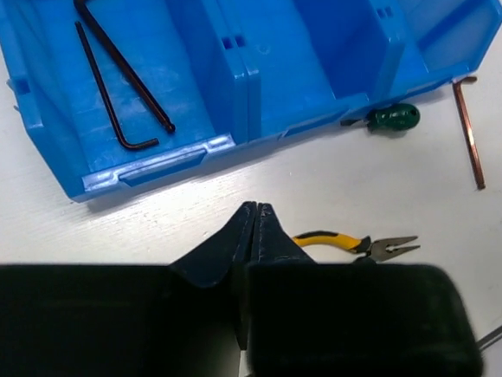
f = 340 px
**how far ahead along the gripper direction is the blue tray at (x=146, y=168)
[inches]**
3.8in.

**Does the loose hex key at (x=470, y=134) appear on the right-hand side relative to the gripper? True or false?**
true

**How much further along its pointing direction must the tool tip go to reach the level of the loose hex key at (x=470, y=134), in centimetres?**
24.5cm or so.

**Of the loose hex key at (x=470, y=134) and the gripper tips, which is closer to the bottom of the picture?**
The gripper tips are nearer the bottom of the picture than the loose hex key at (x=470, y=134).

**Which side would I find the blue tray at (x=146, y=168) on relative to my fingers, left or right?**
I'd say left.

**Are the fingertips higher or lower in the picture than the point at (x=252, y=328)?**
In the picture, the fingertips appear higher than the point at (x=252, y=328).

